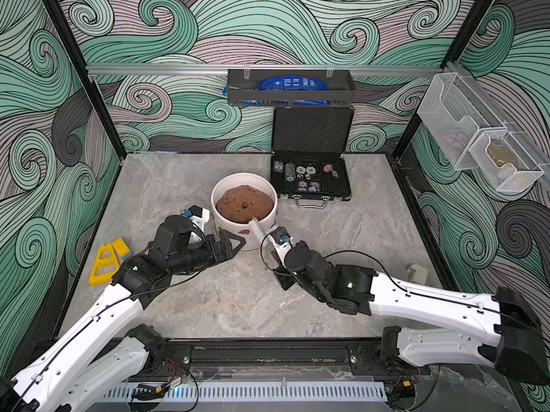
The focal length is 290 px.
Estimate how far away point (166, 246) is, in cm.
54.6
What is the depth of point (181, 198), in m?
1.091
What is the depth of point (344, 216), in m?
1.039
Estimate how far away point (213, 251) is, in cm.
63.1
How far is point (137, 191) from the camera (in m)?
1.112
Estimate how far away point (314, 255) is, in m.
0.545
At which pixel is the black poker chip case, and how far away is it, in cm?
(308, 163), 118.5 cm
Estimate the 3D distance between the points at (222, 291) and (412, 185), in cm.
86.8
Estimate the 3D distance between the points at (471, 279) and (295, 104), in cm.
75.0
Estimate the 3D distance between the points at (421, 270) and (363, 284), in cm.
47.7
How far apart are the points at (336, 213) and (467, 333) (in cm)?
61.0
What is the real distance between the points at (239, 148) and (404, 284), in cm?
87.5
